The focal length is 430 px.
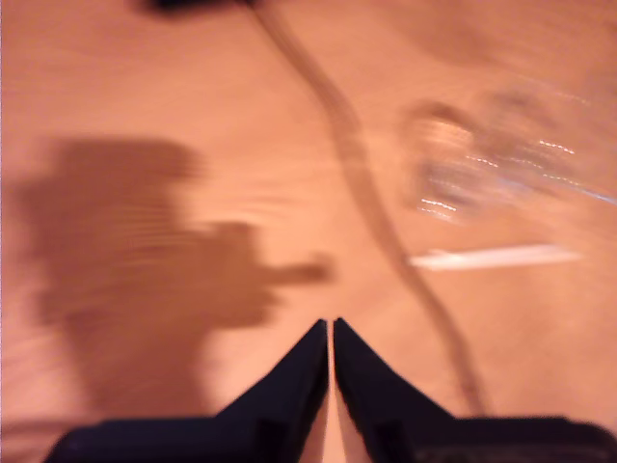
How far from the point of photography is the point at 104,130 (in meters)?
0.285

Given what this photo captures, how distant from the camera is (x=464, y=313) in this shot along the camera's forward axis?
1.107 feet

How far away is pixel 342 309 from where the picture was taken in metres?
0.310

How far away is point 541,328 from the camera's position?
35.5cm

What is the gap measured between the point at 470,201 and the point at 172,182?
0.767 feet

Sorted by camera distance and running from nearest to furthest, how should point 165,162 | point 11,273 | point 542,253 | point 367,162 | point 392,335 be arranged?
point 11,273 → point 165,162 → point 392,335 → point 367,162 → point 542,253

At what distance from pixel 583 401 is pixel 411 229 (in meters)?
0.198

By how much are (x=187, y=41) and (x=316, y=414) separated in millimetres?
294

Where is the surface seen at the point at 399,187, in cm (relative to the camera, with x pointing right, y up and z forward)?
(6.3, 4.2, 34.3)

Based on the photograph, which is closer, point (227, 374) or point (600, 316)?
point (227, 374)

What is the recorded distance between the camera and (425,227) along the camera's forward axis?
343 mm

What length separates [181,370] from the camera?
0.272 metres

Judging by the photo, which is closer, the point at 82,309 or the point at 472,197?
the point at 82,309

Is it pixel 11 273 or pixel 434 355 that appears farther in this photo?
pixel 434 355

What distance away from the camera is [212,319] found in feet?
0.929

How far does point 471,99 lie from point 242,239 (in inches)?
9.33

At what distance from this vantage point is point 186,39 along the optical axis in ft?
1.028

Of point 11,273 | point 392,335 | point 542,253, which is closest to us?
point 11,273

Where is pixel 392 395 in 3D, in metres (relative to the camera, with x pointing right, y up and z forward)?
(0.014, -0.031, 0.086)

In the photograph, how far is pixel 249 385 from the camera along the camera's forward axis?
0.925ft

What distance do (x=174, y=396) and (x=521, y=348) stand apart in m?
0.259

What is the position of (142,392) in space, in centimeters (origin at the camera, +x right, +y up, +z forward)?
(-10.6, -9.1, 26.3)

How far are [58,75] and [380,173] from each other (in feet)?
0.754
